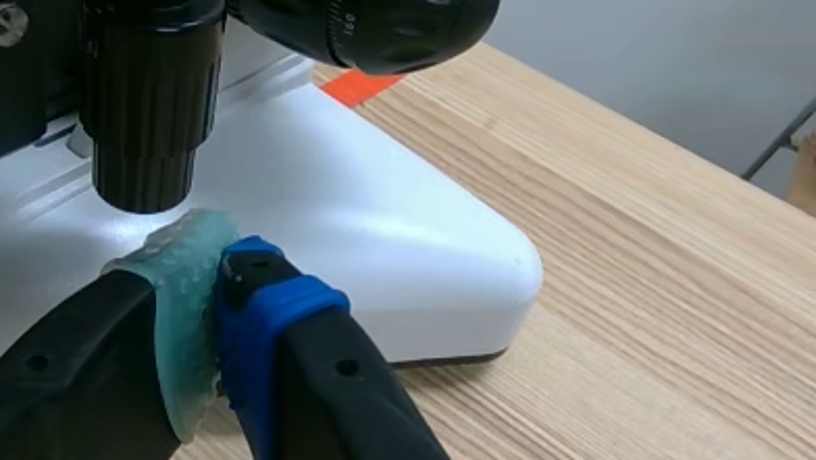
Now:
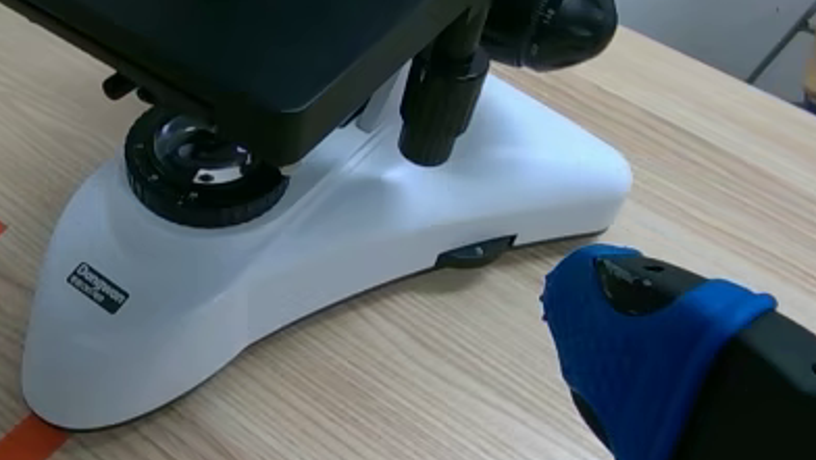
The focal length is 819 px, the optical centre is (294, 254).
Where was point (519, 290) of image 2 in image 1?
hidden
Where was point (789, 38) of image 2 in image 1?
[770, 154]
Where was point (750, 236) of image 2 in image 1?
[723, 379]
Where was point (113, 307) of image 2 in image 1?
out of view
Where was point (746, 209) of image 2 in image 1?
[718, 338]
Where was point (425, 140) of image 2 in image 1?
[119, 161]
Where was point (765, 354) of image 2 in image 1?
on the gripper
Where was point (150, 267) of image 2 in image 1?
out of view
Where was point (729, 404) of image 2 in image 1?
on the gripper
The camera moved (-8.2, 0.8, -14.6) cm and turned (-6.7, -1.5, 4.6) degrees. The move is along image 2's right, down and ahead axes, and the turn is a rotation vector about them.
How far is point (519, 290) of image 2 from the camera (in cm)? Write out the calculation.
In image 1: hidden, so can't triangulate
Estimated depth ≈ 39.6 cm
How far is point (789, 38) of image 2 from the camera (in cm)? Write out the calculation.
In image 1: (770, 154)
Lens distortion: too large to triangulate
Estimated depth ≈ 117.5 cm
